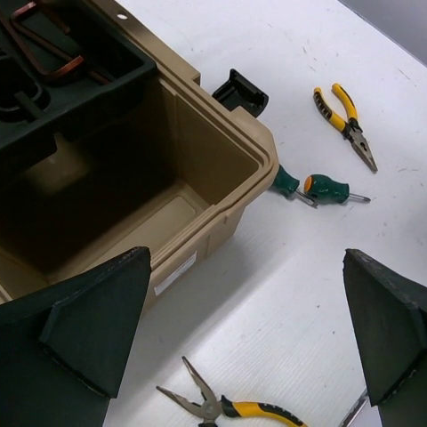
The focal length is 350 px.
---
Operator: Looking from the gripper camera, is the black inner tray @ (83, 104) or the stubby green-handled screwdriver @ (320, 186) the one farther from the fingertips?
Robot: stubby green-handled screwdriver
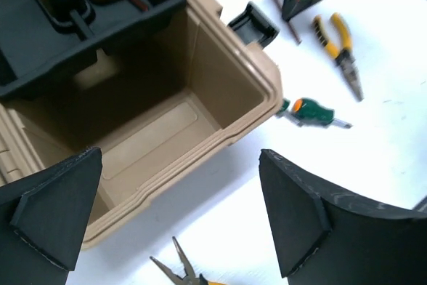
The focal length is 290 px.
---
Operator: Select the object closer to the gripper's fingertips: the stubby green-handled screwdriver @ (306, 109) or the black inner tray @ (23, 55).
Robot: black inner tray
